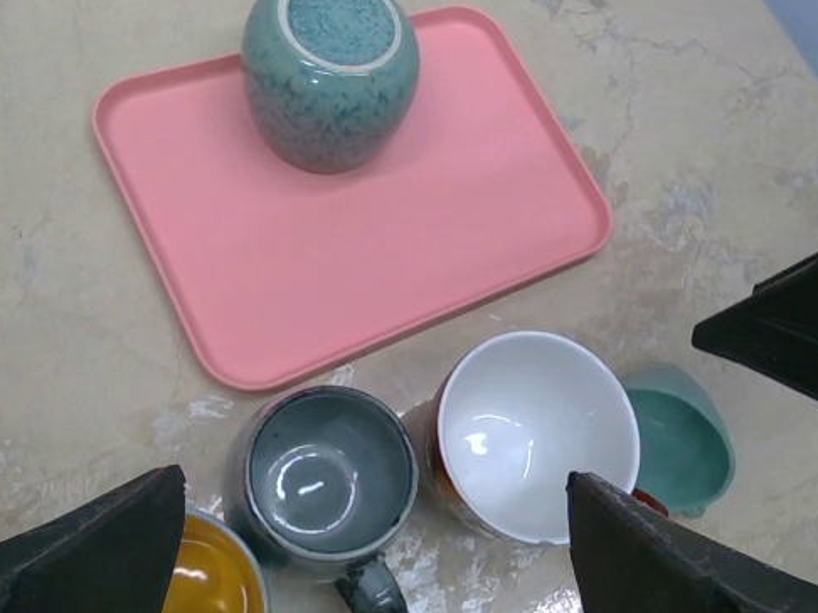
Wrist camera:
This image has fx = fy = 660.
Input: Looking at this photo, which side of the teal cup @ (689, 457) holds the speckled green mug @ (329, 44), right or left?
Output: left
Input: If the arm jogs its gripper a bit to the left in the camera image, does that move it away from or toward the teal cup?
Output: away from
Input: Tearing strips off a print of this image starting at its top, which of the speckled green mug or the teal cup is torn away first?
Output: the speckled green mug
